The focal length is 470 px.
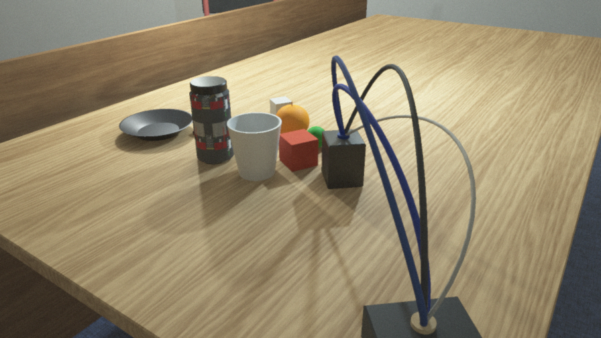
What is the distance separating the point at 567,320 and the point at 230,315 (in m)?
1.209

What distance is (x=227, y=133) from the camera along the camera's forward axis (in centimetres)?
83.9

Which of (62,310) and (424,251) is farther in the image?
(62,310)

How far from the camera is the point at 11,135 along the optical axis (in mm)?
1020

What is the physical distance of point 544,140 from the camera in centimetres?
94.5

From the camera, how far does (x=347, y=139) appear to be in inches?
29.89

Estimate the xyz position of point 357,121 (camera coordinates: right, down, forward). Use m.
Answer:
(0.128, -0.107, 1.041)

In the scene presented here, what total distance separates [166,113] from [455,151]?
24.42 inches

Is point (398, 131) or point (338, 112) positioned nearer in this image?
point (338, 112)

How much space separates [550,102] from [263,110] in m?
0.697

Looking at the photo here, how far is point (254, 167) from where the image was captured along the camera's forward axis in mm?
788

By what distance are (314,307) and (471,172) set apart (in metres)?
0.233

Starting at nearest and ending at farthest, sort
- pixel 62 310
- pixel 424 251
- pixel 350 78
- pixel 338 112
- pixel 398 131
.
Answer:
pixel 424 251, pixel 350 78, pixel 338 112, pixel 398 131, pixel 62 310

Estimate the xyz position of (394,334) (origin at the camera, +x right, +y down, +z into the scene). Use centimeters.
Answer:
(9.0, 15.8, 44.4)

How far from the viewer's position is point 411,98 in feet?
1.749

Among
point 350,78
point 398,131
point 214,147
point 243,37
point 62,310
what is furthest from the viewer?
point 243,37

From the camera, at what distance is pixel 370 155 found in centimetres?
89.0

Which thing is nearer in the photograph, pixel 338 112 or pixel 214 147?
pixel 338 112

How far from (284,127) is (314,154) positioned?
120mm

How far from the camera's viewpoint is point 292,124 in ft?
3.022

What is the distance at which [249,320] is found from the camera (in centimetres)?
52.4

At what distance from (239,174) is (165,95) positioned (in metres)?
0.491

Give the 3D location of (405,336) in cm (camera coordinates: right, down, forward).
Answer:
(9.9, 15.9, 44.2)
